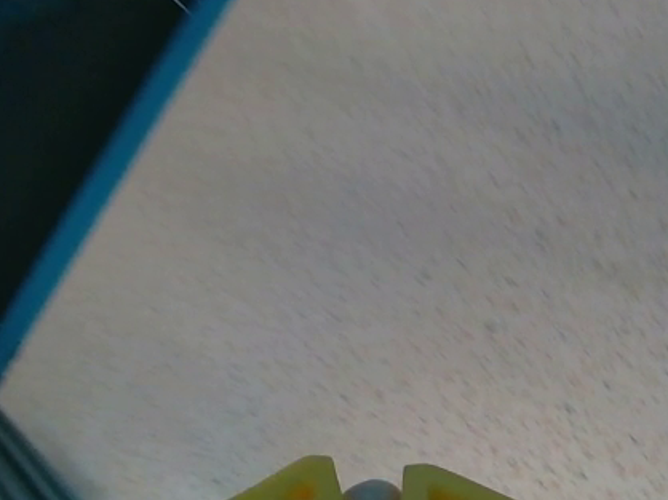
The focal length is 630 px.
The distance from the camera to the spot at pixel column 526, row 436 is 15 in.
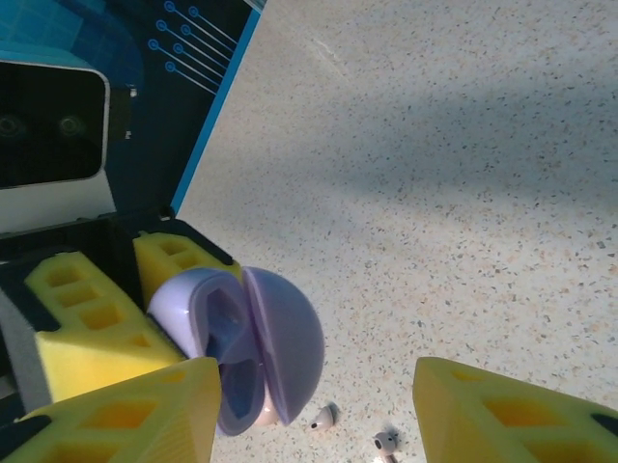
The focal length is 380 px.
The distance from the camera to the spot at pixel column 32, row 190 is 5 in.
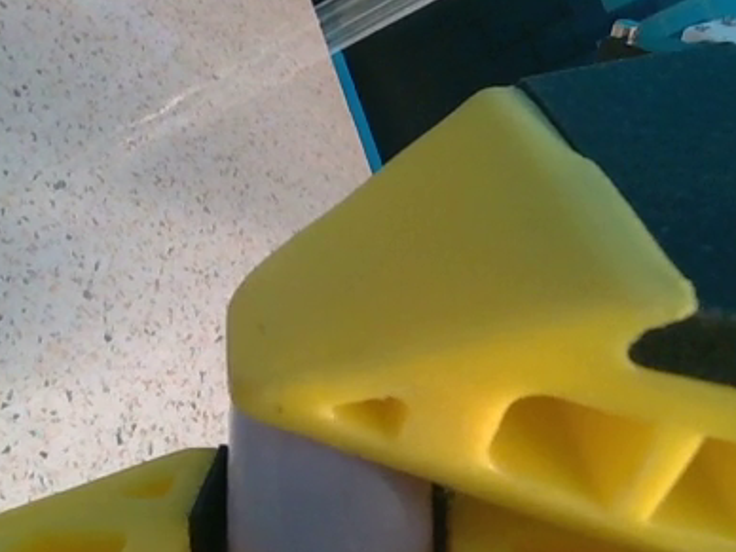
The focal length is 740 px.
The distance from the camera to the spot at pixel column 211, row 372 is 13 in.
